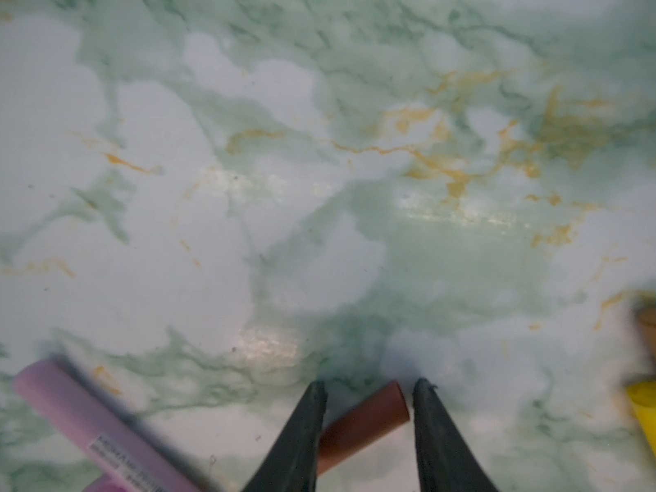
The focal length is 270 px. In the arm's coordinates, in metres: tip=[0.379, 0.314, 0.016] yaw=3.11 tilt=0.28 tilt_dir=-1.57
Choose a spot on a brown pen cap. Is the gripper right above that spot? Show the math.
Brown pen cap: at (380, 412)
Where the gripper would land: (366, 395)
Error right in the picture: about 0.005 m
Error up in the picture: about -0.003 m
Picture right, in the arm's axes = (cos(yaw), sin(yaw)) = (cos(3.11), sin(3.11)) = (-1.000, 0.032)
Picture up, in the arm's axes = (-sin(yaw), cos(yaw)) = (-0.032, -1.000)
Move = error right * picture right + error up * picture up = 0.005 * (-1.000, 0.032) + (-0.003) * (-0.032, -1.000) = (-0.005, 0.003) m
Goal = tip + move = (0.379, 0.314) + (-0.005, 0.003) = (0.374, 0.317) m
Length of the move = sqrt((-0.005)^2 + 0.003^2) = 0.006 m
Lined up (within 0.02 m)? 0.006 < 0.02, so yes
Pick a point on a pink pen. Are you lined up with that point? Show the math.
Pink pen: at (137, 468)
Where the gripper would land: (366, 395)
Error right in the picture: about -0.079 m
Error up in the picture: about -0.023 m
Picture right, in the arm's axes = (cos(yaw), sin(yaw)) = (cos(3.11), sin(3.11)) = (-1.000, 0.032)
Picture up, in the arm's axes = (-sin(yaw), cos(yaw)) = (-0.032, -1.000)
Move = error right * picture right + error up * picture up = -0.079 * (-1.000, 0.032) + (-0.023) * (-0.032, -1.000) = (0.080, 0.020) m
Goal = tip + move = (0.379, 0.314) + (0.080, 0.020) = (0.459, 0.334) m
Length of the move = sqrt(0.080^2 + 0.020^2) = 0.082 m
Lined up (within 0.02 m)? 0.082 >= 0.02, so no
